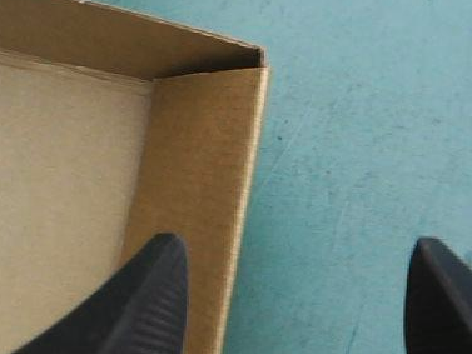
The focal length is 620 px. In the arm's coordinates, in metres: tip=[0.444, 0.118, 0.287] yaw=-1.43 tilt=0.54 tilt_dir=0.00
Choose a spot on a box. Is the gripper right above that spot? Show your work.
Box: at (68, 128)
Spot straight below the gripper: (256, 245)
Gap right in the image ≈ -0.098 m
Gap up in the image ≈ 0.057 m
Image right, in the arm's axes = (cos(yaw), sin(yaw)) = (cos(-1.43), sin(-1.43)) = (0.140, -0.990)
Image up, in the arm's axes = (-sin(yaw), cos(yaw)) = (0.990, 0.140)
Move = gap right × image right + gap up × image up = -0.098 × (0.140, -0.990) + 0.057 × (0.990, 0.140) = (0.043, 0.105) m
Target = tip + move = (0.444, 0.118) + (0.043, 0.105) = (0.487, 0.223) m
Length of the move = √(0.043² + 0.105²) = 0.113 m
Lined up (within 0.02 m)? 0.113 ≥ 0.02, so no
